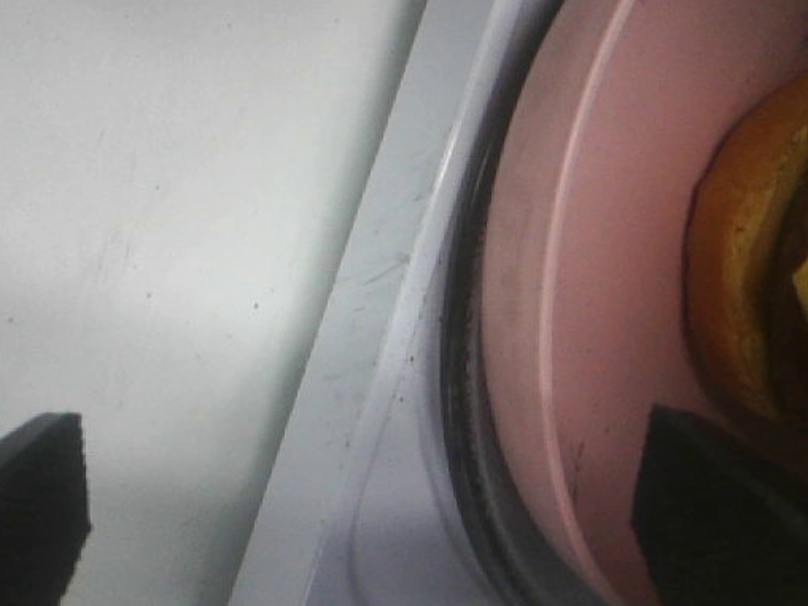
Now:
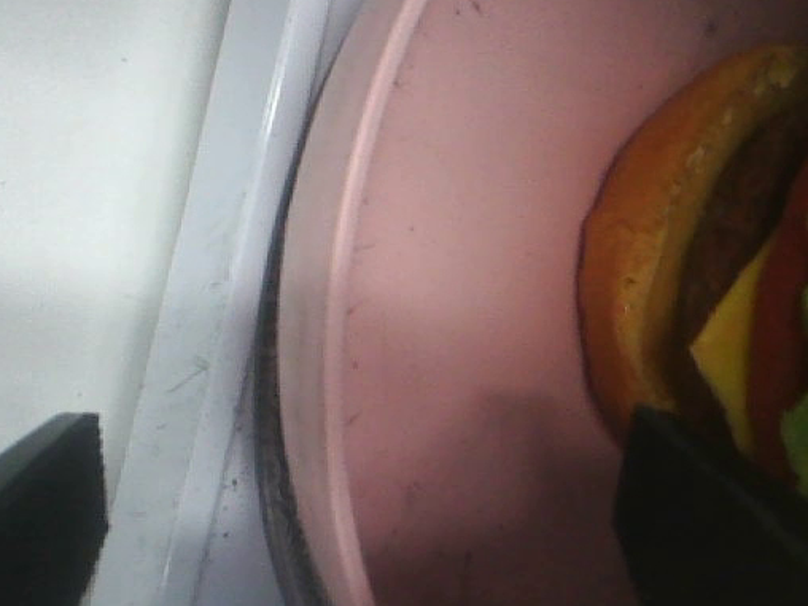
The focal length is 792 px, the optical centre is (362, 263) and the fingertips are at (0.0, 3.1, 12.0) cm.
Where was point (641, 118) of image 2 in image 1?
[750, 104]
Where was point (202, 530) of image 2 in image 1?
[390, 389]
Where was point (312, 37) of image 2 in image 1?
[513, 12]
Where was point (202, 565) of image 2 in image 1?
[385, 418]
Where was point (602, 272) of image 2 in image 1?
[713, 223]
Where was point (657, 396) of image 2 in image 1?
[751, 327]
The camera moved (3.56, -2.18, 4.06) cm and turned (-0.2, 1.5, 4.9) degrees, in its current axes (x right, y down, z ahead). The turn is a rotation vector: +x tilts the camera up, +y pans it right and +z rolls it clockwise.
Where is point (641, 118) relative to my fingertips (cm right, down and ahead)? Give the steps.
In image 1: (750, 104)
Lens distortion: small
With the camera's turn undone = (750, 104) rotated by (0.2, -1.5, -4.9) degrees = (710, 72)
Disparity in x = 710 - 641 = 69 px
Pixels from centre = 710 - 362 = 348 px
Depth = (focal length · move right - pixels from centre · move ahead) / disparity = (792 · 3.56 - 348 · 4.06) / 69 = (2819.52 - 1412.88) / 69 = 1406.64 / 69 = 20.4 cm
Right of the camera = (x - centre x) · depth / focal length = (641 - 362) · 20.4 / 792 = 7.2 cm
Down from the camera = (y - centre y) · depth / focal length = (118 - 263) · 20.4 / 792 = -3.7 cm
From the fingertips = (right, down, depth) - fingertips = (7.2, -3.7, 20.4) - (0.0, 3.1, 12.0) = (7.2, -6.8, 8.4) cm
Between the fingers? no
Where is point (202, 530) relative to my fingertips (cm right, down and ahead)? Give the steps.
In image 1: (390, 389)
Lens distortion: small
With the camera's turn undone = (390, 389) rotated by (0.2, -1.5, -4.9) degrees = (380, 384)
Disparity in x = 380 - 202 = 178 px
Pixels from centre = 380 - 362 = 18 px
Depth = (focal length · move right - pixels from centre · move ahead) / disparity = (792 · 3.56 - 18 · 4.06) / 178 = (2819.52 - 73.08) / 178 = 2746.44 / 178 = 15.4 cm
Right of the camera = (x - centre x) · depth / focal length = (202 - 362) · 15.4 / 792 = -3.1 cm
Down from the camera = (y - centre y) · depth / focal length = (530 - 263) · 15.4 / 792 = 5.2 cm
From the fingertips = (right, down, depth) - fingertips = (-3.1, 5.2, 15.4) - (0.0, 3.1, 12.0) = (-3.1, 2.1, 3.4) cm
Between the fingers? no
